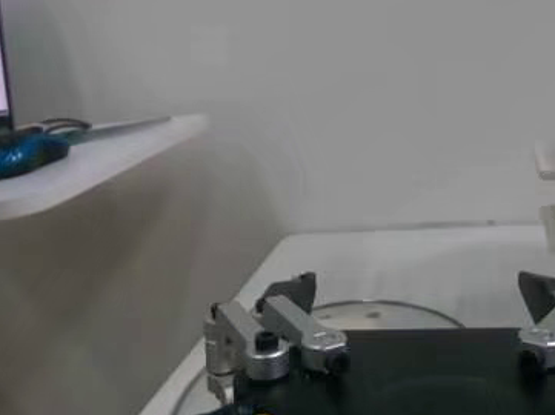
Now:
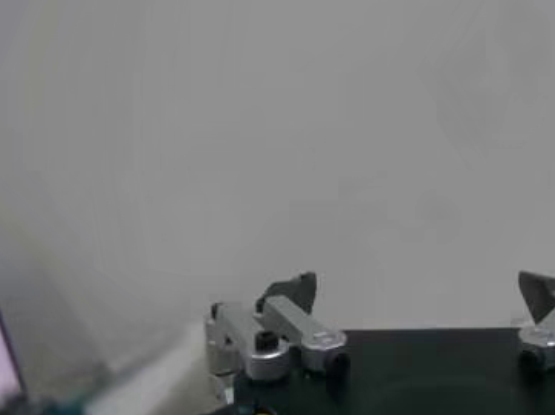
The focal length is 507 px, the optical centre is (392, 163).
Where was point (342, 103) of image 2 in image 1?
out of view
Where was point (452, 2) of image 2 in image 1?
out of view
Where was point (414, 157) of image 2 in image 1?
[428, 45]
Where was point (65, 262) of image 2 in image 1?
[75, 16]
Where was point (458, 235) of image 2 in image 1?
[439, 131]
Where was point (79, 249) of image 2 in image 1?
[91, 9]
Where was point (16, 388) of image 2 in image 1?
[4, 110]
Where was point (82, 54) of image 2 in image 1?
out of view
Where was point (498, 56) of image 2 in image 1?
out of view
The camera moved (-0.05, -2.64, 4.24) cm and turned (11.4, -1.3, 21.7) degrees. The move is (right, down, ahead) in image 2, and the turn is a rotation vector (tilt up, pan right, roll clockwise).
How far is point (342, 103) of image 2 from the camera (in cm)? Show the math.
In image 1: out of view, so can't triangulate
Depth by eye ≈ 67.4 cm
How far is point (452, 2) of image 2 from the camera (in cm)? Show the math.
In image 1: out of view, so can't triangulate
Depth by eye ≈ 64.8 cm
